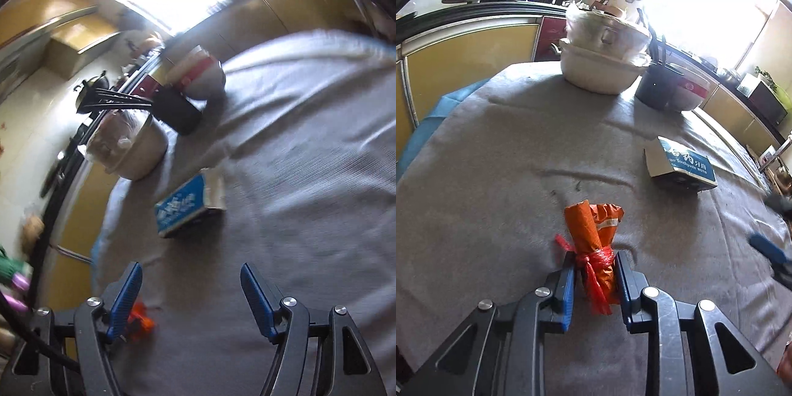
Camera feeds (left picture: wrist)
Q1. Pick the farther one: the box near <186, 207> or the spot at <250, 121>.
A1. The spot at <250, 121>.

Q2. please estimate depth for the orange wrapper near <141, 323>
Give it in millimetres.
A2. About 191mm.

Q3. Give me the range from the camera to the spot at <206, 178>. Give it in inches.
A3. About 8.3in.

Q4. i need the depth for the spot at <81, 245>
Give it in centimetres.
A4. About 50.2cm.

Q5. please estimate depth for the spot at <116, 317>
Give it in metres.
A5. About 0.066m.

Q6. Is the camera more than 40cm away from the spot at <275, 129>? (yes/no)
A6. No.

